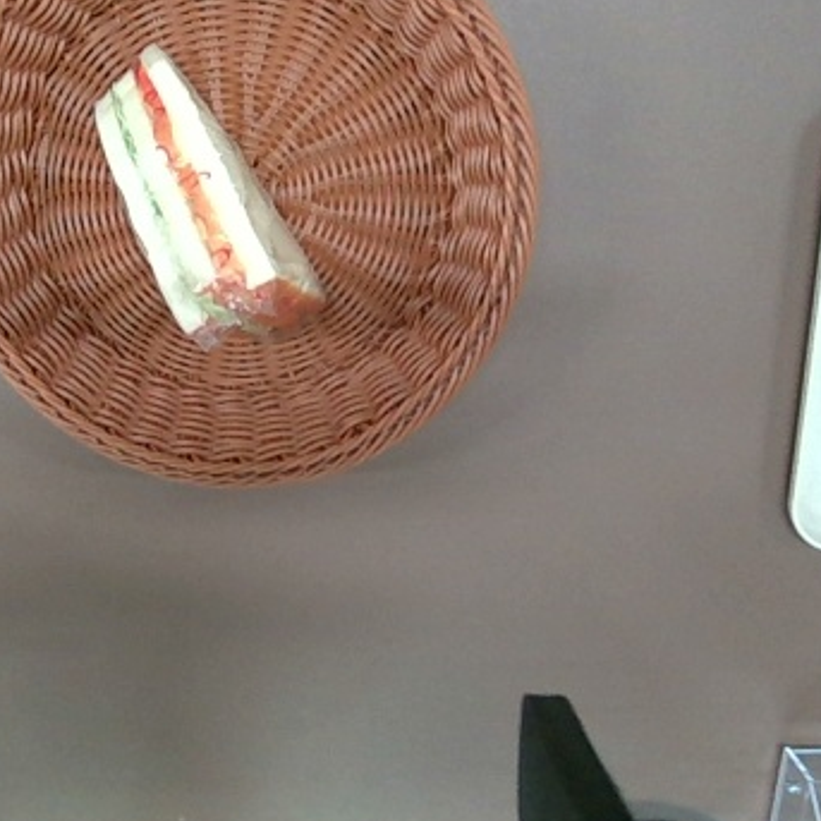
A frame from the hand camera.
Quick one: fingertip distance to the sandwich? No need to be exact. about 25 cm
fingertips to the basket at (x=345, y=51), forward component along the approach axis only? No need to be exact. about 33 cm
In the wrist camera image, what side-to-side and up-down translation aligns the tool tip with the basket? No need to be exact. right: 3 cm and up: 18 cm
